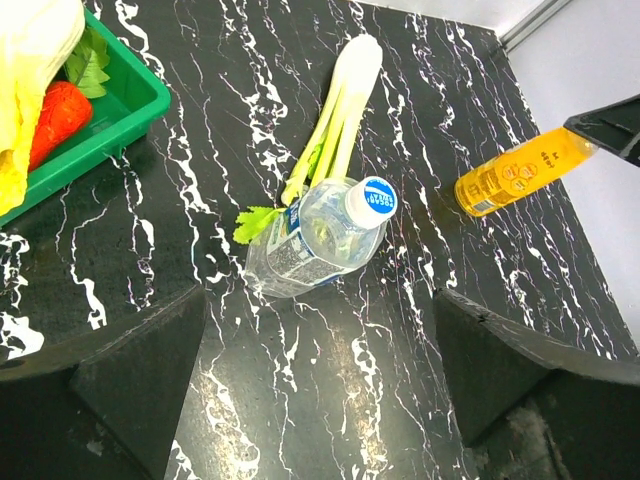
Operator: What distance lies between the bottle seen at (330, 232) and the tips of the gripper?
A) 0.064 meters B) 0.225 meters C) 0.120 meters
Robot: C
